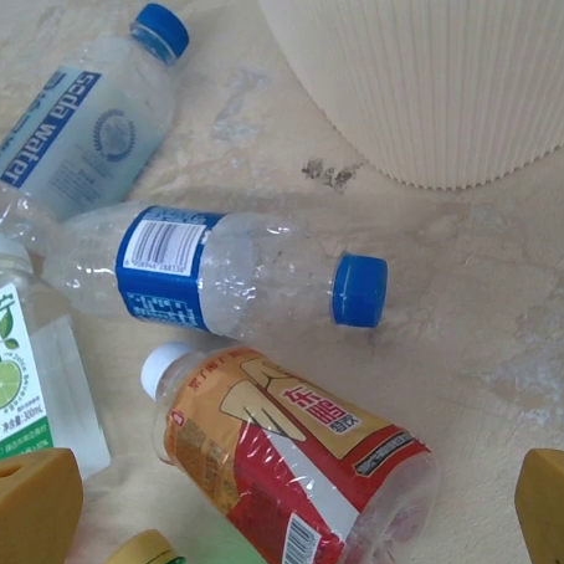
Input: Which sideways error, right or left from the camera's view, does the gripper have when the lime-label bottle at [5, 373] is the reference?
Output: Right
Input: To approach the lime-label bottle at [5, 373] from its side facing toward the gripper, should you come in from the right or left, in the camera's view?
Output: Right
